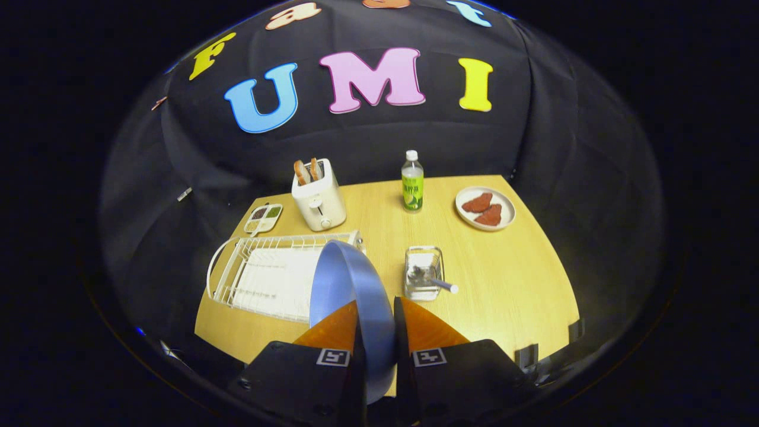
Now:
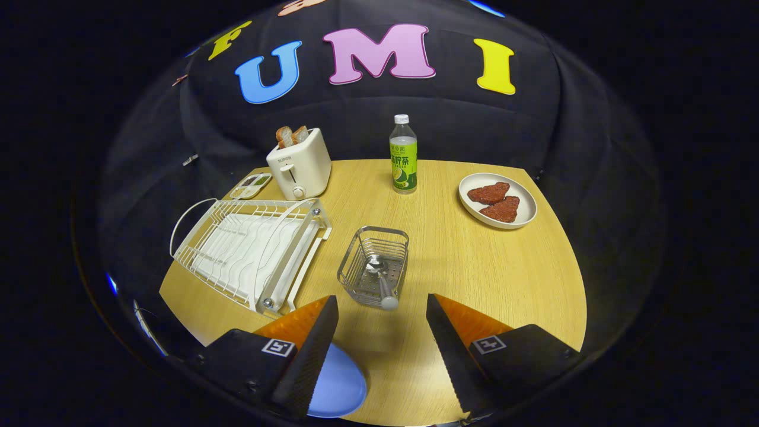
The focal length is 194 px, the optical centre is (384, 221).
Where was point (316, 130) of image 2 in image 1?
[326, 161]
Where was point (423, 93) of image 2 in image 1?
[414, 118]
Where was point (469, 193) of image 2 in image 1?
[464, 206]
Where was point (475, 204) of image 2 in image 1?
[470, 215]
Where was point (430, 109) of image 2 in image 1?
[420, 132]
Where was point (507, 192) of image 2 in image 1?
[491, 200]
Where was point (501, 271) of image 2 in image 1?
[499, 263]
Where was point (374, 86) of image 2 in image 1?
[370, 115]
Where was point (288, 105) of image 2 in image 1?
[286, 133]
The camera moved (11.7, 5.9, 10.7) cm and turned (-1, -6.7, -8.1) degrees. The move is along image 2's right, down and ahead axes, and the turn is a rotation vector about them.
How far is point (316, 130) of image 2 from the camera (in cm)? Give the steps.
Same point in image 1: (326, 161)
Lens distortion: too large to triangulate
Depth ≈ 49.9 cm
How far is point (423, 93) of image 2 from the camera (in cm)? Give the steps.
Same point in image 1: (414, 118)
Lens distortion: too large to triangulate
Depth ≈ 51.2 cm
